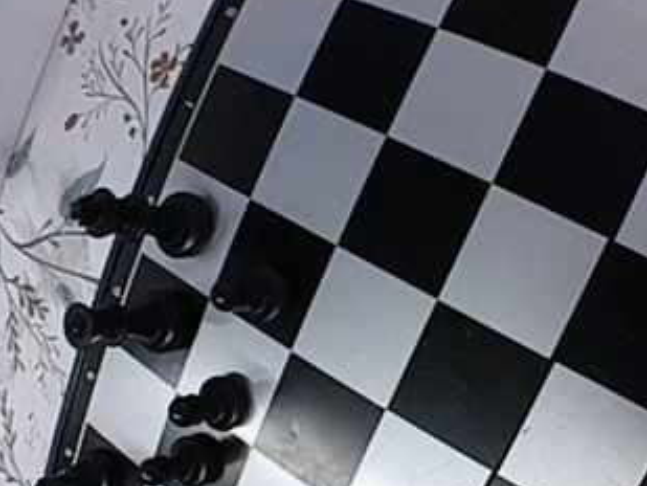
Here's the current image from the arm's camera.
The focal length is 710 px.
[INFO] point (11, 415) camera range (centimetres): 28.0
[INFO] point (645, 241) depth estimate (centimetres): 15.1
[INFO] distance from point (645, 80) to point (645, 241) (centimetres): 3.9
